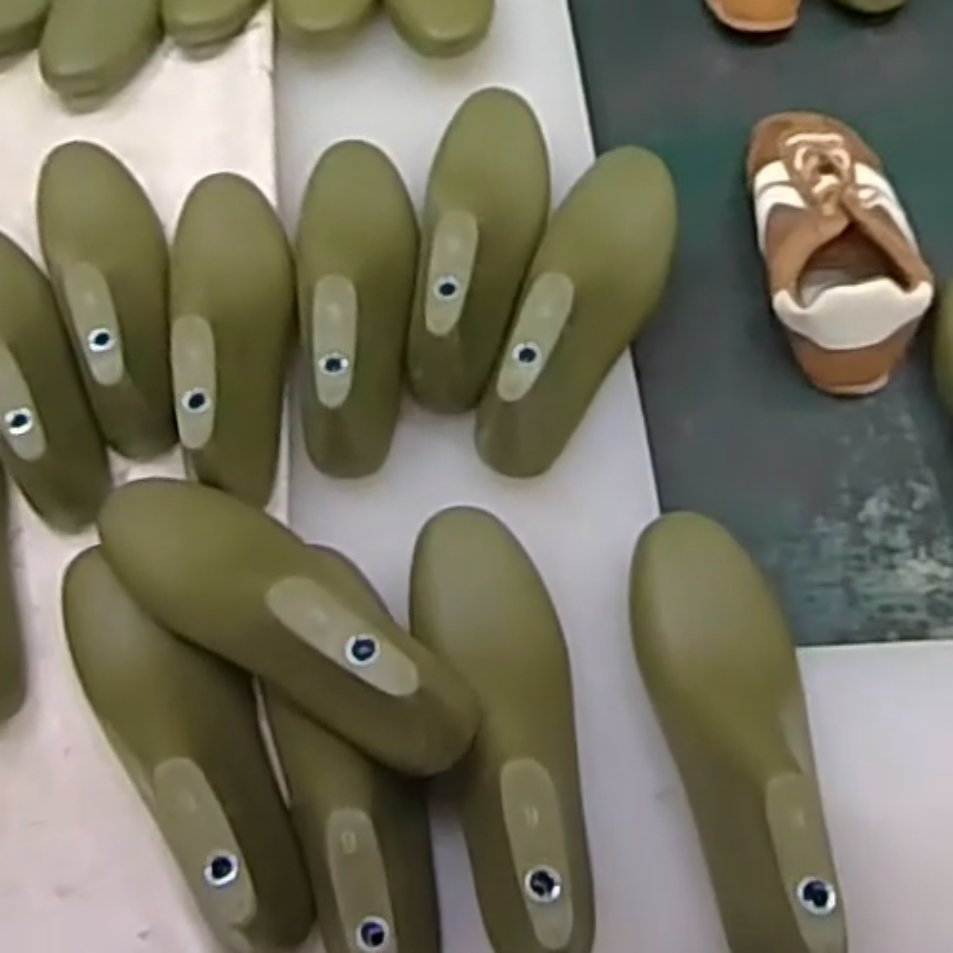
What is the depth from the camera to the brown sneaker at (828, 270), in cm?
78.7
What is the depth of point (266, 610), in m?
0.554
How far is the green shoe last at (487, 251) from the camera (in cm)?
74.0
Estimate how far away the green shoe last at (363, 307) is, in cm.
72.7
